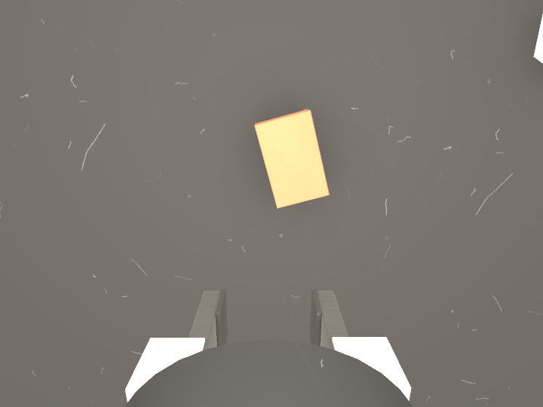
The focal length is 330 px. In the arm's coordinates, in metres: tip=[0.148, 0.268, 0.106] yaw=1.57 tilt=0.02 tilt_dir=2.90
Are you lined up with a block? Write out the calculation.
Block: at (292, 158)
Going straight down, the gripper lands at: (268, 234)
Offset right in the picture ≈ 0.014 m
Offset up in the picture ≈ 0.052 m
Picture right, in the arm's axes = (cos(yaw), sin(yaw)) = (cos(1.57), sin(1.57)) = (0.001, 1.000)
Picture up, in the arm's axes = (-sin(yaw), cos(yaw)) = (-1.000, 0.001)
Move = offset right * picture right + offset up * picture up = 0.014 * (0.001, 1.000) + 0.052 * (-1.000, 0.001) = (-0.052, 0.014) m
Goal = tip + move = (0.148, 0.268) + (-0.052, 0.014) = (0.096, 0.282) m
Length of the move = sqrt((-0.052)^2 + 0.014^2) = 0.054 m
Lined up (within 0.02 m)? 0.054 >= 0.02, so no
